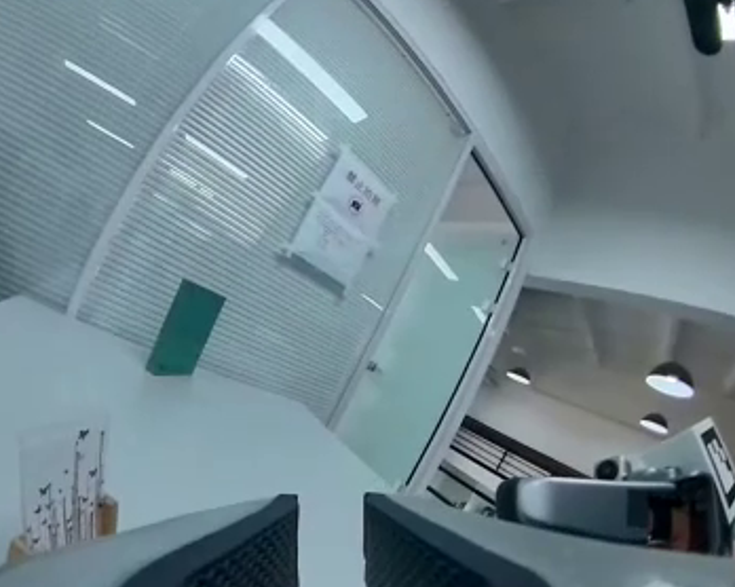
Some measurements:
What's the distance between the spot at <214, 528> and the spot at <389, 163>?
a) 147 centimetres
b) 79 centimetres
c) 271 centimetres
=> a
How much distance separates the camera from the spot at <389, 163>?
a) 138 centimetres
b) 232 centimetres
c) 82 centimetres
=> a
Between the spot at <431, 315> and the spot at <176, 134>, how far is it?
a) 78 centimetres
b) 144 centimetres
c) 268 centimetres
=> b
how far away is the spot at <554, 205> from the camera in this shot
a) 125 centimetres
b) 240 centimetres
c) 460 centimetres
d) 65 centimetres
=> b
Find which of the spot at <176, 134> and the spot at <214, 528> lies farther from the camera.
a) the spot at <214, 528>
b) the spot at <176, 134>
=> b
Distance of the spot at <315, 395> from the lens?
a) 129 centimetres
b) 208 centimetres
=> a
